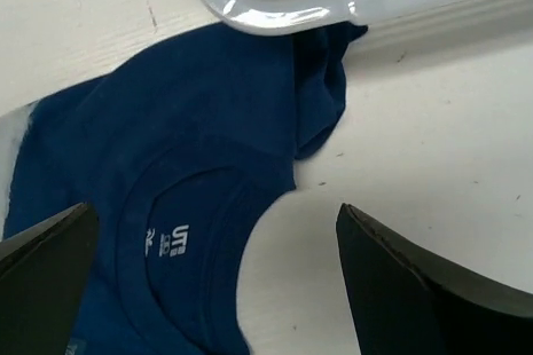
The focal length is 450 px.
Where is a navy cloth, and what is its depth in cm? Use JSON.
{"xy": [180, 143], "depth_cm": 28.0}
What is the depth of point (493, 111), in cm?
27.3
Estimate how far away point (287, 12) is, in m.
0.180
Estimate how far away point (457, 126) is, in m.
0.276
